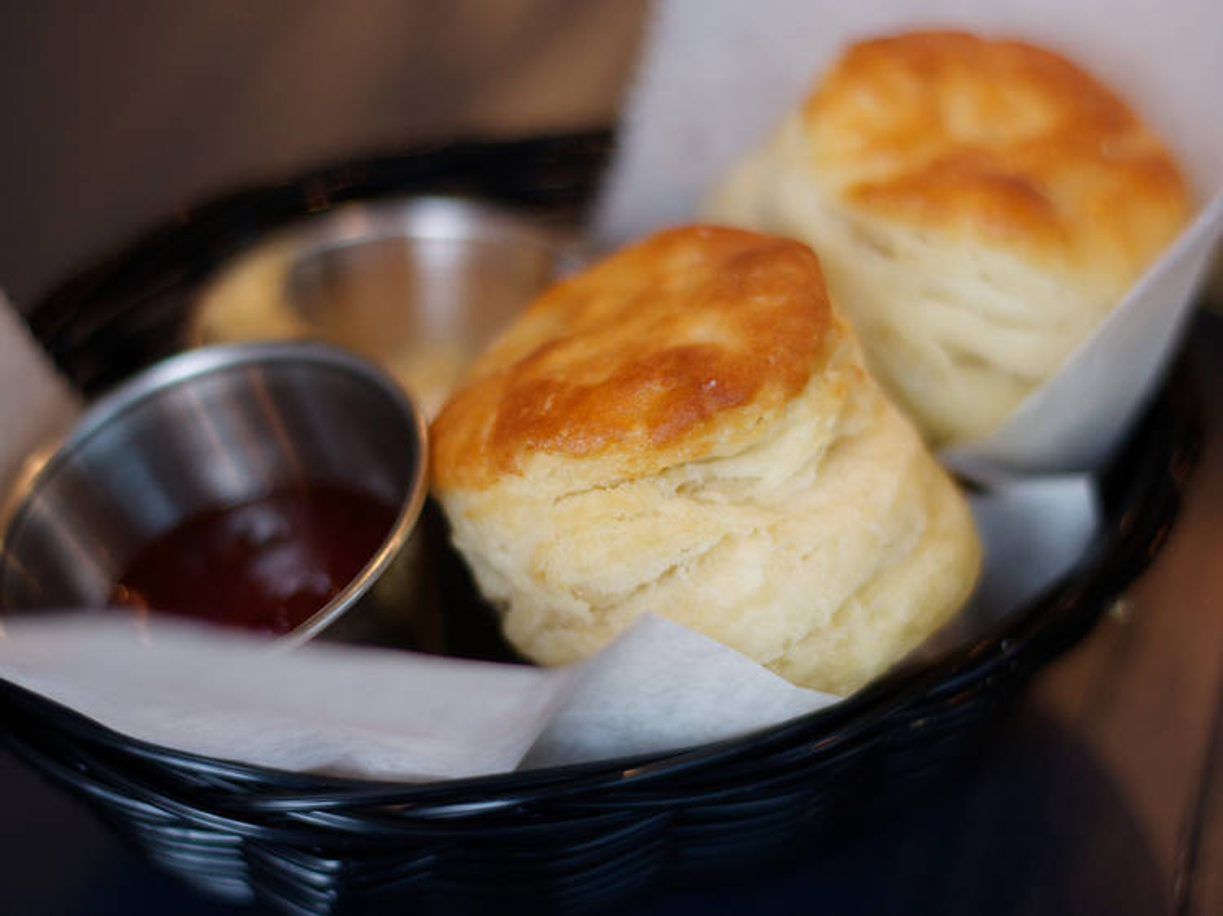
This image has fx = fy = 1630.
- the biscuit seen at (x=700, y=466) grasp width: 5.9 centimetres
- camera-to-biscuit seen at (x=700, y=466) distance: 20.8 centimetres
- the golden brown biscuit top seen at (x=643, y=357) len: 5.5 centimetres
